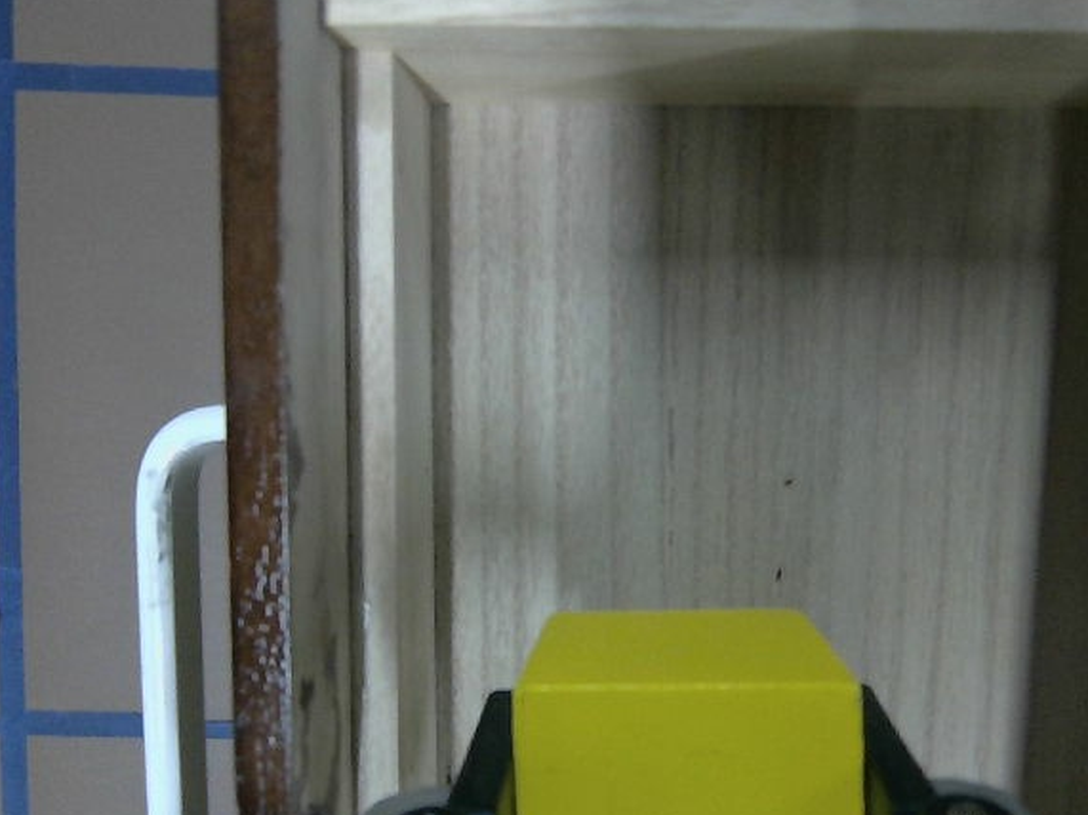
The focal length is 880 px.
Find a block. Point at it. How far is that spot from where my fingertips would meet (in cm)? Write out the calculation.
Where the fingertips would meet: at (675, 735), depth ≈ 16.0 cm
Block: at (688, 739), depth ≈ 12.4 cm
Forward = object depth - fingertip depth = 12.4 - 16.0 = -3.6 cm
Right of the fingertips ≈ -0.1 cm
Down from the fingertips ≈ -1.2 cm
Distance = sqrt(forward^2 + right^2 + down^2) = sqrt((-3.6)^2 + (-0.1)^2 + (-1.2)^2) = 3.8 cm
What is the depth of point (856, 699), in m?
0.124
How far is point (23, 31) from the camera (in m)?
0.314
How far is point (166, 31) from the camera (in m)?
0.316
